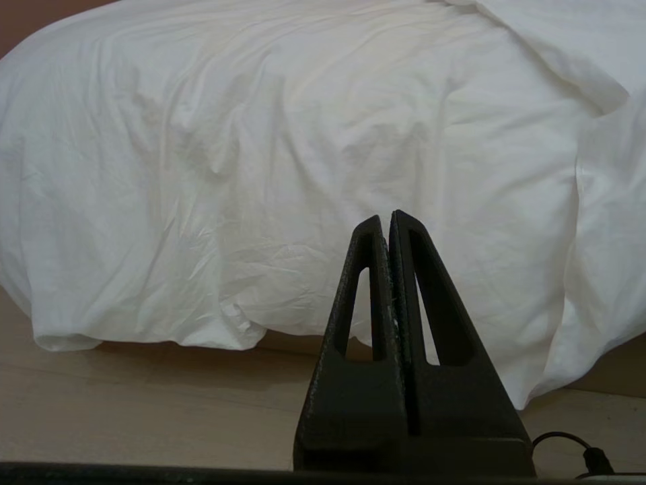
Q: What's the distance to the floor at (51,404) from the camera position in mm? Tell me briefly.
A: The camera depth at the floor at (51,404) is 881 millimetres.
Q: Depth-wise, the point at (170,230) or the point at (632,60): which comes first? Use a full sentence.
A: Between the point at (170,230) and the point at (632,60), the one closer to the camera is the point at (632,60).
Q: At what distance from the camera does the point at (584,54) appear in mm? Use a full sentence.
A: From the viewpoint of this photo, the point at (584,54) is 428 millimetres away.
Q: Need depth of the point at (566,42) from the camera. In mm, please. Use a full sentence.
A: From the viewpoint of this photo, the point at (566,42) is 439 millimetres away.
Q: how far away is the floor at (51,404) from the point at (566,42)
In mm, please. Use a full sentence.
A: The estimated distance from the floor at (51,404) to the point at (566,42) is 1049 millimetres.
Q: How much distance separates the camera from the point at (150,97) in mm? Use a full sentence.
A: Measured from the camera, the point at (150,97) is 575 millimetres away.
Q: Is the point at (291,360) more than 400 millimetres from where the picture was taken? Write 1 for yes and 0 for no.
A: 1
